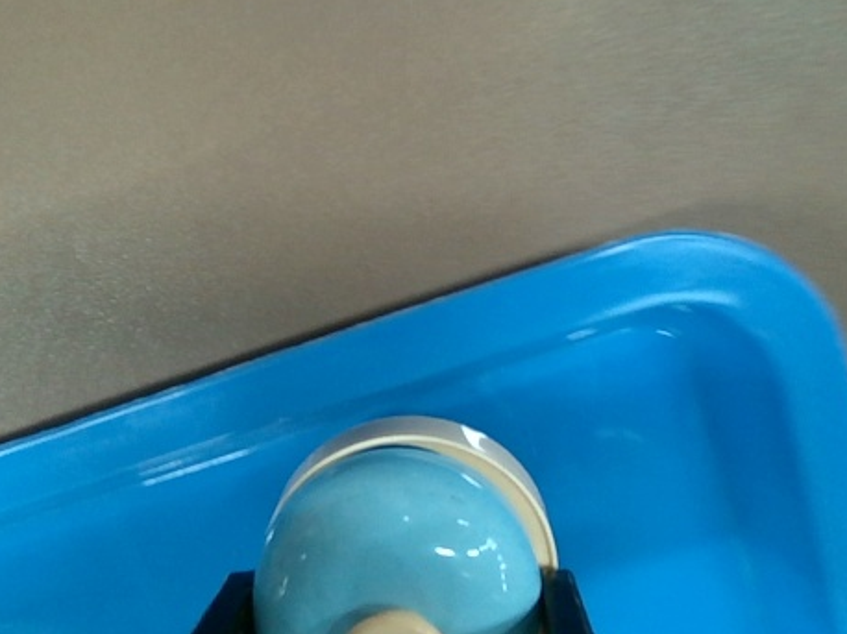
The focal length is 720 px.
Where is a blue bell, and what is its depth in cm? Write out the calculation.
Position in the image: (394, 596)
Edges: (264, 545), (538, 617)
Size in pixels = sqrt((538 - 264)**2 + (617 - 545)**2) = 283 px
Actual size ~ 5.4 cm
Distance = focal length * actual size / size in pixels = 720 * 5.4 / 283 = 13.7 cm
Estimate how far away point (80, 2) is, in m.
0.159
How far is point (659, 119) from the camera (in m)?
0.162
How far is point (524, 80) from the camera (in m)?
0.161
